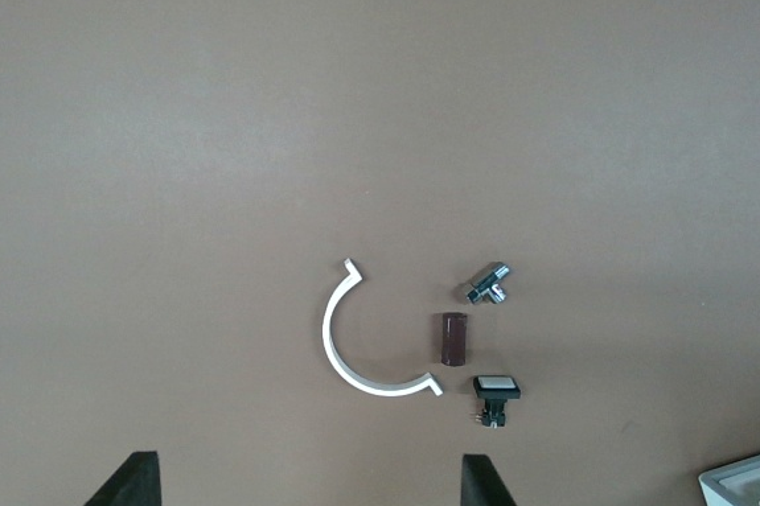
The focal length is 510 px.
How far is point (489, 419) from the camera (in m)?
0.639
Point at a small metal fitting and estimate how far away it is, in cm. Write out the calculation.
Location: (484, 287)
Opposite edges: (486, 266), (486, 299)
Span in the image = 299 - 266 = 33 px
True span ≈ 4.1 cm
Depth = focal length × true span / span in the image = 510 × 4.1 / 33 = 63.4 cm
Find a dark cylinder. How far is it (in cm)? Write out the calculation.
Location: (454, 323)
Opposite edges: (453, 365), (455, 312)
Span in the image = √((455 - 453)² + (365 - 312)²) = 53 px
True span ≈ 6.4 cm
Depth = focal length × true span / span in the image = 510 × 6.4 / 53 = 61.6 cm
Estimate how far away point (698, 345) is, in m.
0.627
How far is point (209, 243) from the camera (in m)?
0.632
